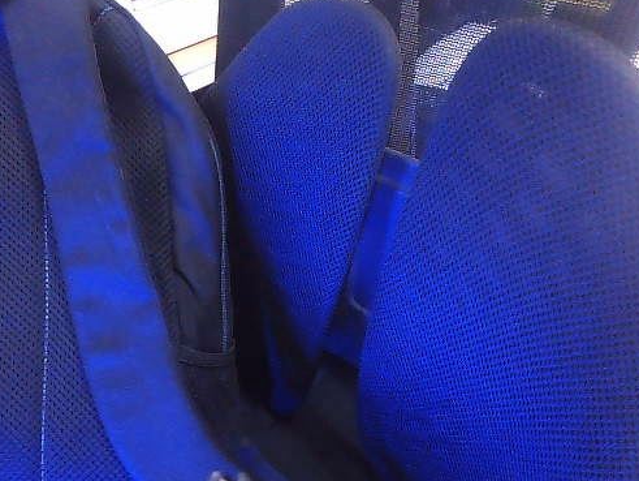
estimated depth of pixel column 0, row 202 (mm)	389
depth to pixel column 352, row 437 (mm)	511
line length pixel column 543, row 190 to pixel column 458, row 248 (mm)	58
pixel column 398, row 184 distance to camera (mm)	379
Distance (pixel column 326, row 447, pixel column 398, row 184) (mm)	254
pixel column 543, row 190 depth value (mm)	276
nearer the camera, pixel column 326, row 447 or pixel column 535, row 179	pixel column 535, row 179
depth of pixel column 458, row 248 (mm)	320
